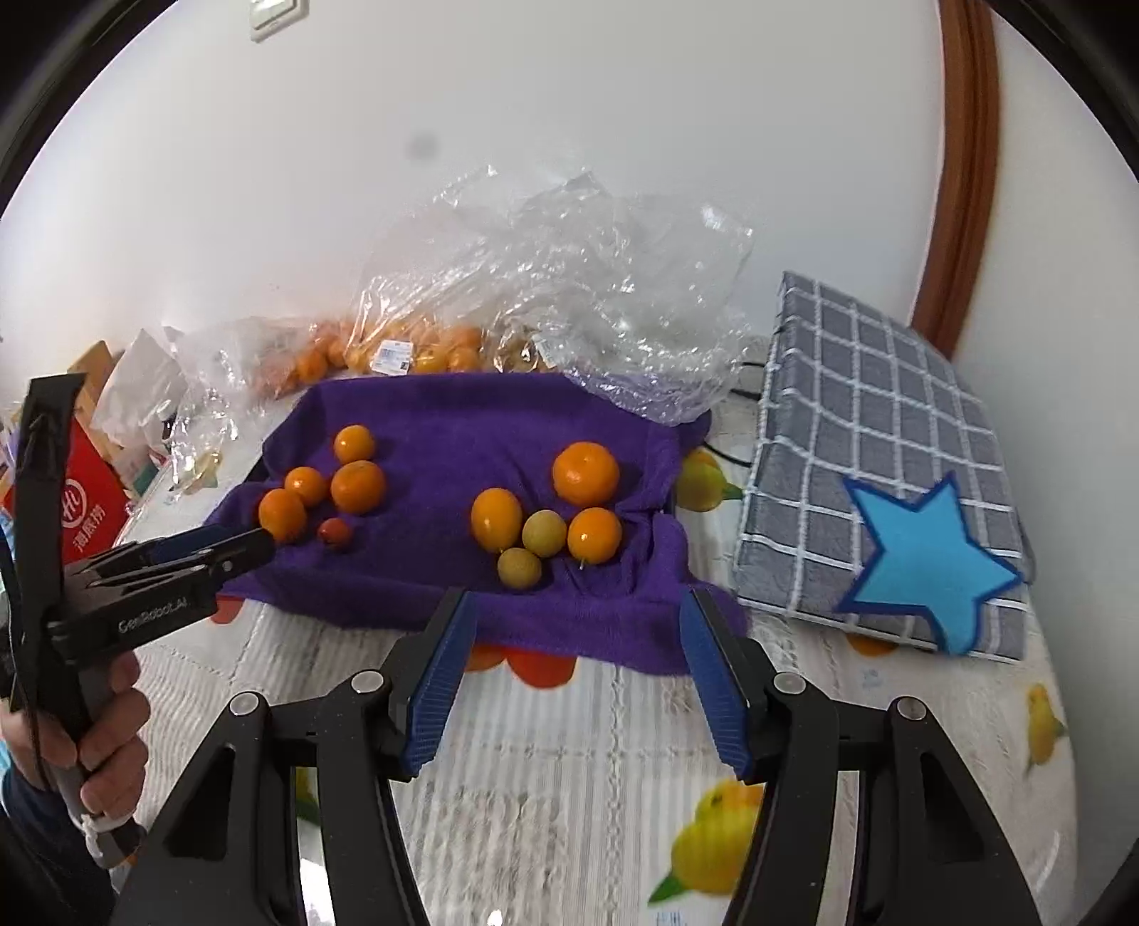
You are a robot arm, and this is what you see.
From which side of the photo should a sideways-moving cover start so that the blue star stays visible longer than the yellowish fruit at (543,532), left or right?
Left
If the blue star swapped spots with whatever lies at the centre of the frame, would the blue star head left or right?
Left
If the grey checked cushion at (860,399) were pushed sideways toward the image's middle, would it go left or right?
Left
